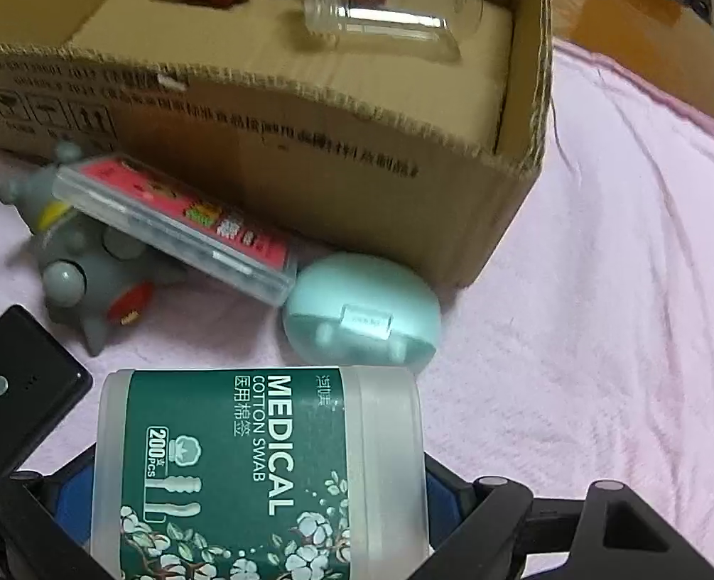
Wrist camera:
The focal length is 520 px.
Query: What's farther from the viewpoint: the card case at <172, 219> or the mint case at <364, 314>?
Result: mint case
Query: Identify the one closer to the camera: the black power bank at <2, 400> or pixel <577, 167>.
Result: black power bank at <2, 400>
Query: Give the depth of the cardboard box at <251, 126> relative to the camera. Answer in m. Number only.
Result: 0.168
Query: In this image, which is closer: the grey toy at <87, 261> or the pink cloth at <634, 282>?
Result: grey toy
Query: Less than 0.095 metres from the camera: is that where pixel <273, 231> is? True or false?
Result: false
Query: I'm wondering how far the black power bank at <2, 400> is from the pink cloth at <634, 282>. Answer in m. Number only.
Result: 0.288
